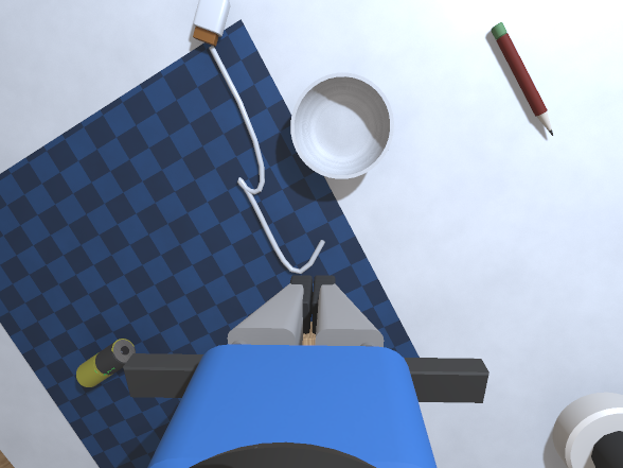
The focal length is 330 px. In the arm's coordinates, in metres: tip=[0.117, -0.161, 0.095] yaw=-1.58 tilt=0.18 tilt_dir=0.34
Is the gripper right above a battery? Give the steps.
Battery: at (105, 363)
Spot straight below the gripper: (334, 216)
Gap right in the image ≈ -0.219 m
Gap up in the image ≈ -0.143 m
Image right, in the arm's axes = (cos(yaw), sin(yaw)) = (cos(-1.58), sin(-1.58)) = (-0.009, -1.000)
Image up, in the arm's axes = (-sin(yaw), cos(yaw)) = (1.000, -0.009)
Move = gap right × image right + gap up × image up = -0.219 × (-0.009, -1.000) + (-0.143) × (1.000, -0.009) = (-0.141, 0.220) m
Goal = tip + move = (0.117, -0.161) + (-0.141, 0.220) = (-0.024, 0.059) m
Length of the move = √((-0.141)² + 0.220²) = 0.261 m
Lined up (within 0.02 m)? 0.261 ≥ 0.02, so no
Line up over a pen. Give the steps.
Pen: at (521, 74)
Spot straight below the gripper: (334, 216)
Gap right in the image ≈ 0.149 m
Gap up in the image ≈ 0.118 m
Image right, in the arm's axes = (cos(yaw), sin(yaw)) = (cos(-1.58), sin(-1.58)) = (-0.009, -1.000)
Image up, in the arm's axes = (-sin(yaw), cos(yaw)) = (1.000, -0.009)
Move = gap right × image right + gap up × image up = 0.149 × (-0.009, -1.000) + 0.118 × (1.000, -0.009) = (0.117, -0.150) m
Goal = tip + move = (0.117, -0.161) + (0.117, -0.150) = (0.234, -0.311) m
Length of the move = √(0.117² + (-0.150)²) = 0.190 m
Already lined up (within 0.02 m)? 0.190 ≥ 0.02, so no
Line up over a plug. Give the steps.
Plug: at (211, 16)
Spot straight below the gripper: (334, 216)
Gap right in the image ≈ -0.103 m
Gap up in the image ≈ 0.166 m
Image right, in the arm's axes = (cos(yaw), sin(yaw)) = (cos(-1.58), sin(-1.58)) = (-0.009, -1.000)
Image up, in the arm's axes = (-sin(yaw), cos(yaw)) = (1.000, -0.009)
Move = gap right × image right + gap up × image up = -0.103 × (-0.009, -1.000) + 0.166 × (1.000, -0.009) = (0.167, 0.102) m
Goal = tip + move = (0.117, -0.161) + (0.167, 0.102) = (0.284, -0.059) m
Length of the move = √(0.167² + 0.102²) = 0.196 m
Already lined up (within 0.02 m)? 0.196 ≥ 0.02, so no
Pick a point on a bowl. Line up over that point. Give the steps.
Bowl: at (342, 125)
Spot straight below the gripper: (334, 216)
Gap right in the image ≈ 0.006 m
Gap up in the image ≈ 0.079 m
Image right, in the arm's axes = (cos(yaw), sin(yaw)) = (cos(-1.58), sin(-1.58)) = (-0.009, -1.000)
Image up, in the arm's axes = (-sin(yaw), cos(yaw)) = (1.000, -0.009)
Move = gap right × image right + gap up × image up = 0.006 × (-0.009, -1.000) + 0.079 × (1.000, -0.009) = (0.079, -0.007) m
Goal = tip + move = (0.117, -0.161) + (0.079, -0.007) = (0.196, -0.168) m
Length of the move = √(0.079² + (-0.007)²) = 0.079 m
Already lined up (within 0.02 m)? 0.079 ≥ 0.02, so no
